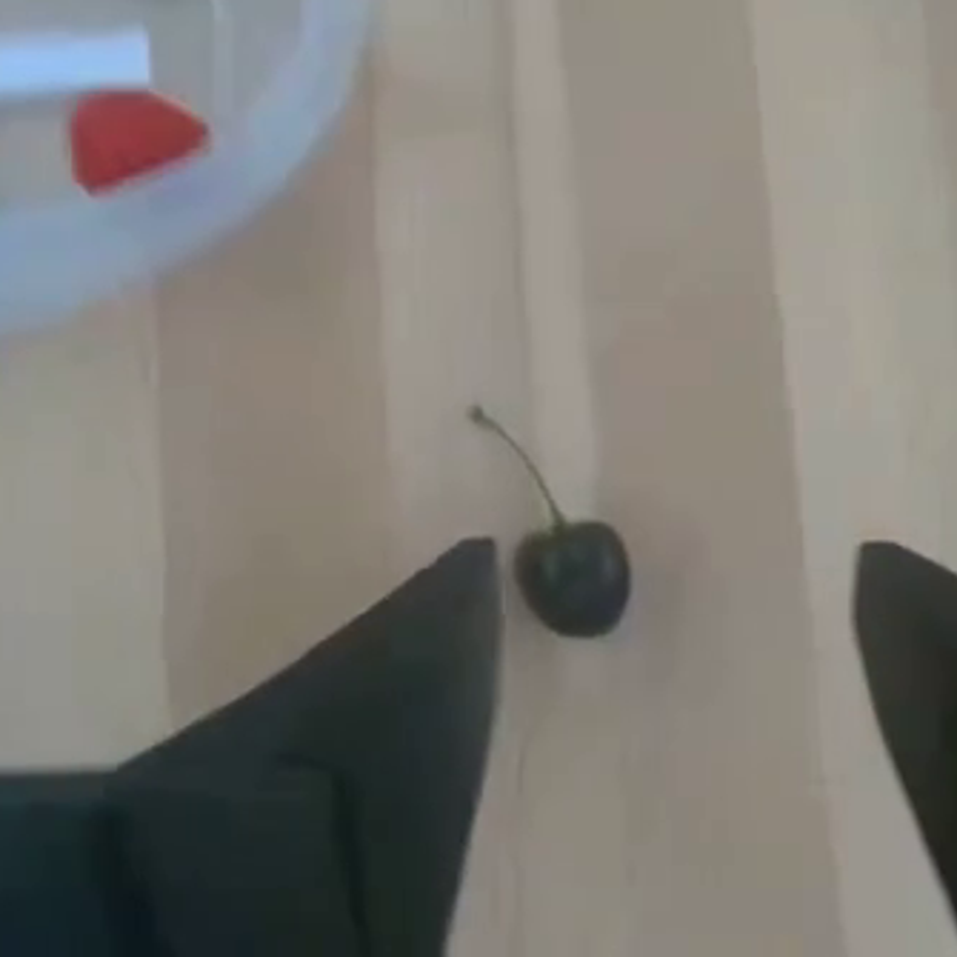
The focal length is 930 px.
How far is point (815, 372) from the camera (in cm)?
22.5
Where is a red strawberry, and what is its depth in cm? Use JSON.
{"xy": [138, 129], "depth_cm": 19.0}
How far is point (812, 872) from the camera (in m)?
0.219
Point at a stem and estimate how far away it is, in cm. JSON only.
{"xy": [481, 418], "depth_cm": 21.2}
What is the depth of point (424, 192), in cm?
21.4
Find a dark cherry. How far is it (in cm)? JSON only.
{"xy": [569, 561], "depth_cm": 19.9}
